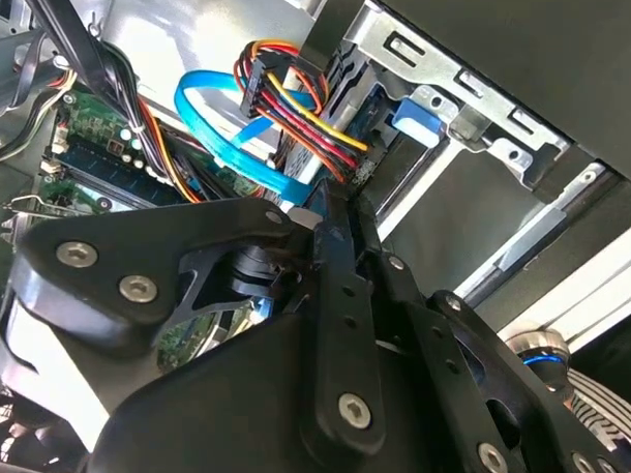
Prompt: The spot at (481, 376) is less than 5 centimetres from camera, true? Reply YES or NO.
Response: NO

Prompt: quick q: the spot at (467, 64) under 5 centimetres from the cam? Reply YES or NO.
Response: NO

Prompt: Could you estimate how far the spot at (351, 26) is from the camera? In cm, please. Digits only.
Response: 11.5

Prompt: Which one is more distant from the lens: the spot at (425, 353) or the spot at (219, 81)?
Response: spot at (219, 81)

